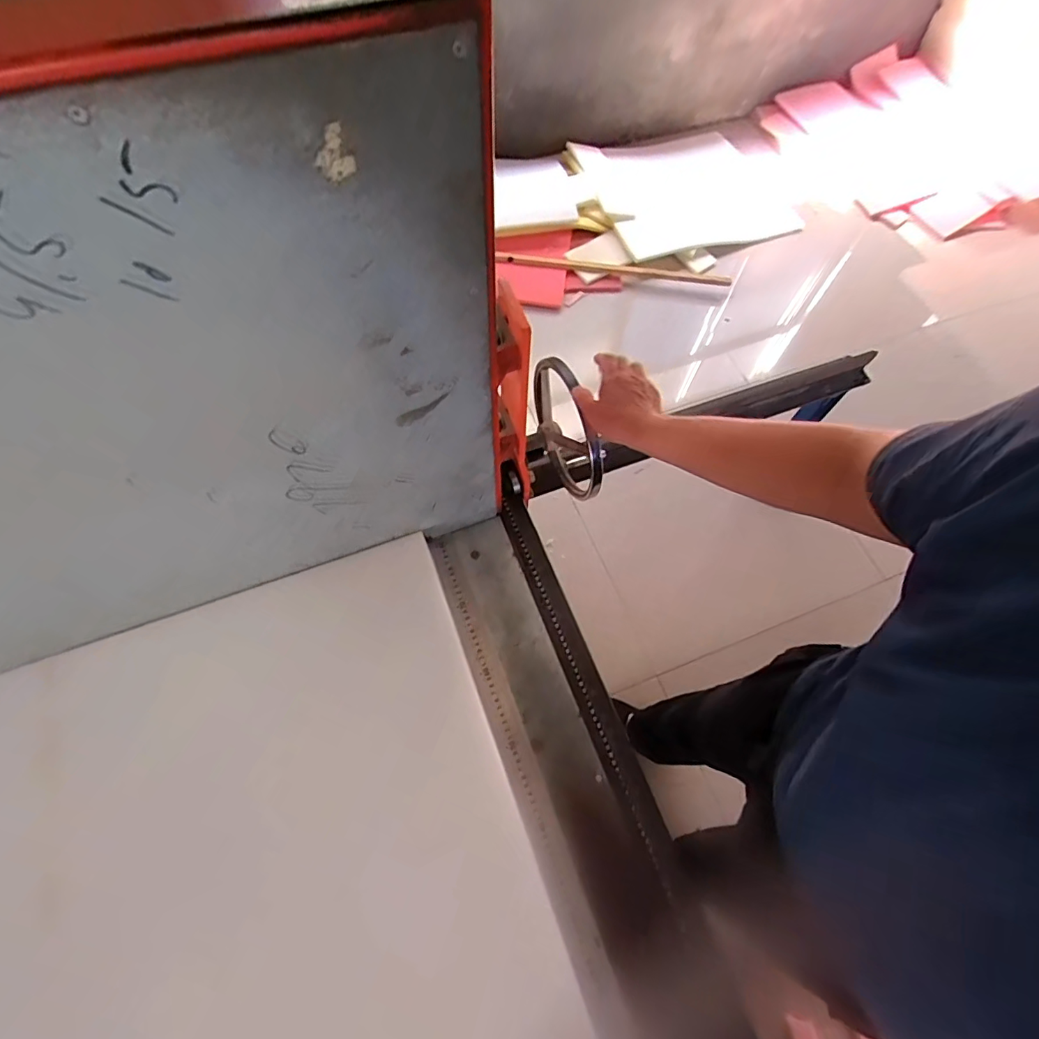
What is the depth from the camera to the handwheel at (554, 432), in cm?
80.1
